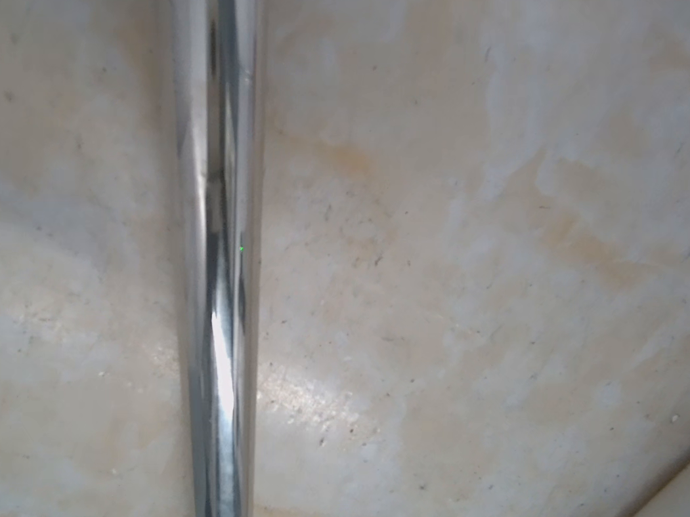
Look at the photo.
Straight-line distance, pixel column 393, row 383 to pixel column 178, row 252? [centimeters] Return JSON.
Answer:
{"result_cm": 9.3}
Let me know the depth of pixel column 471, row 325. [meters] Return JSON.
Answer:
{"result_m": 0.171}
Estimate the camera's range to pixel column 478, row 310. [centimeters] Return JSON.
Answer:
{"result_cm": 17.0}
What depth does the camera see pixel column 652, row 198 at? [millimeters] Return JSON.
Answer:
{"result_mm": 176}
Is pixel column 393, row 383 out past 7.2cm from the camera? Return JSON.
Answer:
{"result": true}
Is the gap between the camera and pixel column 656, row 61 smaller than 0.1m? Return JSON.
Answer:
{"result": false}
